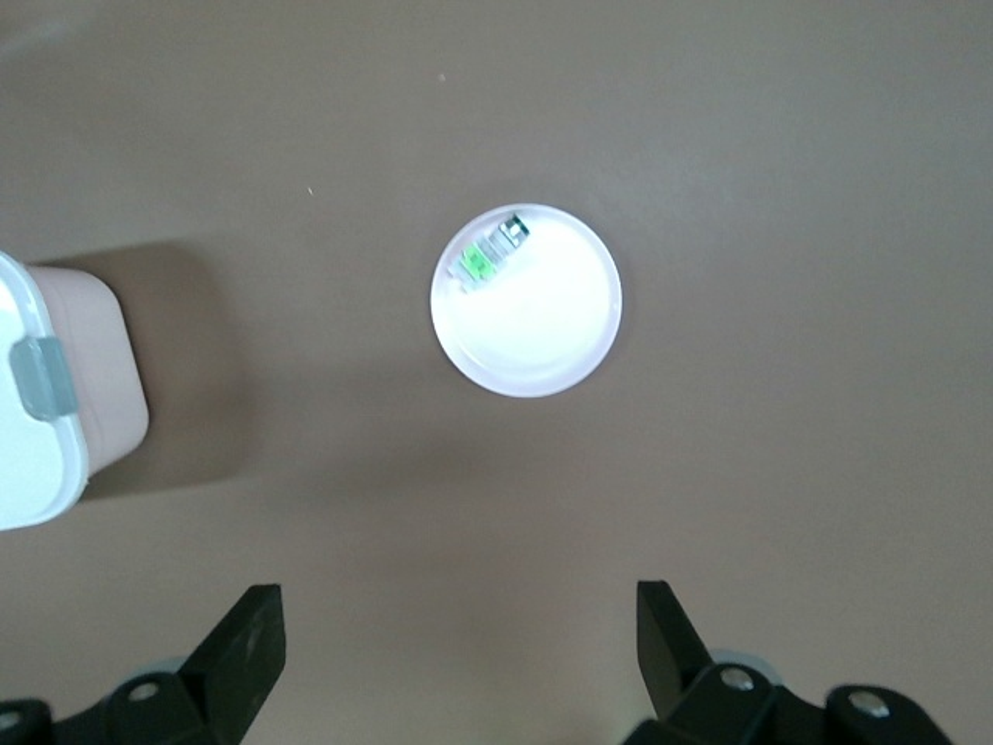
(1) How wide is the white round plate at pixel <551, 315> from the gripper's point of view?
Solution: 18.4 cm.
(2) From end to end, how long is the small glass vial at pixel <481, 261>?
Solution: 8.1 cm.
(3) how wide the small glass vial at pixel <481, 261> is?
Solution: 3.5 cm.
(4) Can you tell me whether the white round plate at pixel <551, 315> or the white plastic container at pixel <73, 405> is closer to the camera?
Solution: The white plastic container.
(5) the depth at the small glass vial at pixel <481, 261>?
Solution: 56.6 cm.
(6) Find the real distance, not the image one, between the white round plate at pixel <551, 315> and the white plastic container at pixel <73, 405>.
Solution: 42.4 cm.
